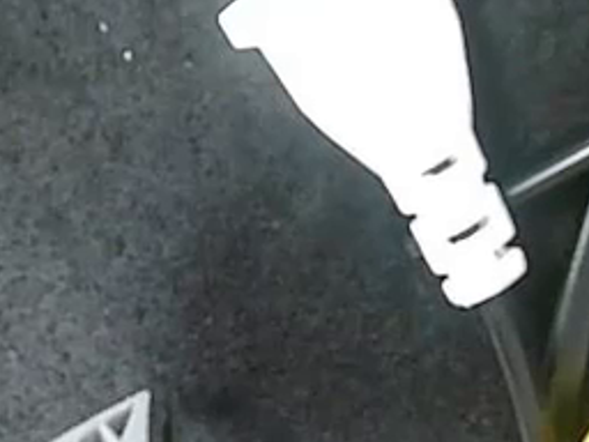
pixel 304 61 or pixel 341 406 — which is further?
pixel 341 406

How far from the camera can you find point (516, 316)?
12.2 centimetres

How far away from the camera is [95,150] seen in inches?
4.91

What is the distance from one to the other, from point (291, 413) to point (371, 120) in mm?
41

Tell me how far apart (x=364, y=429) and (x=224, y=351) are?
0.019 m

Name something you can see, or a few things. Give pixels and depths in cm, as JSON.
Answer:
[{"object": "white plug", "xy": [376, 70], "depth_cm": 10.4}]

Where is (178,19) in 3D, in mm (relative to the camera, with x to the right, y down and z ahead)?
(-13, -23, 121)

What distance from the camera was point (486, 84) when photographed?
0.120 metres

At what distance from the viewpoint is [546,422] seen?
0.400ft

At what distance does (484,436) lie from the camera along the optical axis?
4.95 inches

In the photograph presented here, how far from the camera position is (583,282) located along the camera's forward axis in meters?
0.119

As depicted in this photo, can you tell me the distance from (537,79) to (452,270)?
25mm

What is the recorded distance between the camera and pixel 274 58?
0.341ft

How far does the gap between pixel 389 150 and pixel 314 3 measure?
0.054ft

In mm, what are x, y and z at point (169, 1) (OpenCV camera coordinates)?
(-15, -25, 121)

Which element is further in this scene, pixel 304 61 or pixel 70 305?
pixel 70 305

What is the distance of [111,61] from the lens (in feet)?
0.403
